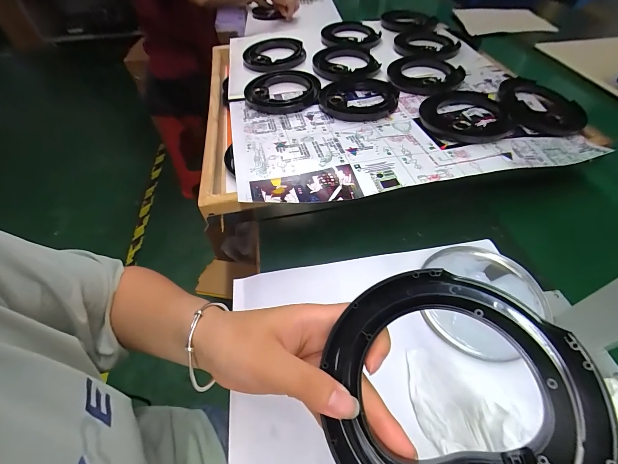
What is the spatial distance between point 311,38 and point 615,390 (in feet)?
2.383

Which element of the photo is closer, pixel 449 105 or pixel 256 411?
pixel 256 411

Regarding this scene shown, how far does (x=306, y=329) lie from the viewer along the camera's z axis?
0.186 meters

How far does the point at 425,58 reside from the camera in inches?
21.60

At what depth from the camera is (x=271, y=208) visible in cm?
40.0

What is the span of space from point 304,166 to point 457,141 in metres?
0.214

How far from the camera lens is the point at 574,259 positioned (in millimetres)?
485

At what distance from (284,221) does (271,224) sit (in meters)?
0.020

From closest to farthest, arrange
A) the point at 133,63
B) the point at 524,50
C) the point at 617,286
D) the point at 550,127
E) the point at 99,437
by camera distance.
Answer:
the point at 99,437 → the point at 617,286 → the point at 550,127 → the point at 524,50 → the point at 133,63

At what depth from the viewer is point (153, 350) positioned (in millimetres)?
269

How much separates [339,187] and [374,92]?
261mm

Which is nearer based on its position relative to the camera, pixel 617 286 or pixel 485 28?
pixel 617 286

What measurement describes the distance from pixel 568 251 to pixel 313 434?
19.66 inches

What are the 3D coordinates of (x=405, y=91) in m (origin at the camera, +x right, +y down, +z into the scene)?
(0.167, -0.243, 0.506)

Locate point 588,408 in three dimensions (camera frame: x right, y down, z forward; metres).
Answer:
(0.128, 0.081, 0.134)

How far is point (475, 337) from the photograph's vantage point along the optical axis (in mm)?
296

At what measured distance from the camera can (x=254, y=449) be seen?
0.830 ft

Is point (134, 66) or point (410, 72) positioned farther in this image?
point (134, 66)

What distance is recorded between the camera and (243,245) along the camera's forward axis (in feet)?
3.405

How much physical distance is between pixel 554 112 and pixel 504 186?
0.458 ft

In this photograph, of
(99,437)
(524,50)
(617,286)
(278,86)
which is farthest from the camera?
(524,50)

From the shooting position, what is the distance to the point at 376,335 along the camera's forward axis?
16.9cm

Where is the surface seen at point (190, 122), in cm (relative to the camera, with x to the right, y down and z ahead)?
(-48.9, -45.0, 120.4)
